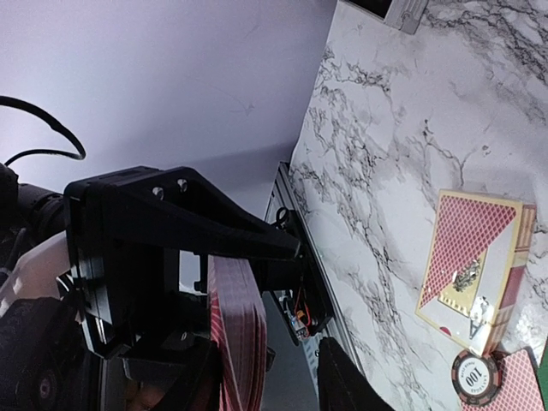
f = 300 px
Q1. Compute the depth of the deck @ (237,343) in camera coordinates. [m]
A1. 0.081 meters

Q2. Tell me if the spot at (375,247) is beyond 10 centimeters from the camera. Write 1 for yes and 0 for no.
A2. 1

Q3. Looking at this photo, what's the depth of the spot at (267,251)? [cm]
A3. 11.5 centimeters

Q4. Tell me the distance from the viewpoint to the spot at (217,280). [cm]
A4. 9.6 centimeters

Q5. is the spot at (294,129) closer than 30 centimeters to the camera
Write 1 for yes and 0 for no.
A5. 0

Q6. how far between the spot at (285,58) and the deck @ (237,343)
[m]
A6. 0.454 meters

